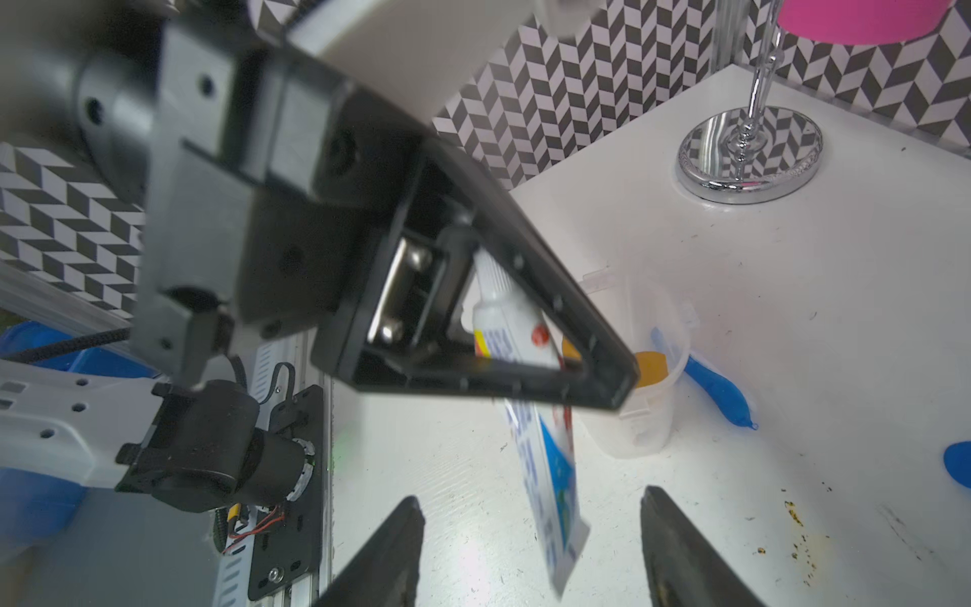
In the direction the gripper is pointing, how far off is the thin white-blue toothpaste tube near column 547, row 461? (Unit: centimeters) Digits only.
1.7
I need to line up with the thin white-blue toothpaste tube near column 547, row 461. How far sideways? (Unit: centimeters) Digits only. Count left as positive.
-1.1
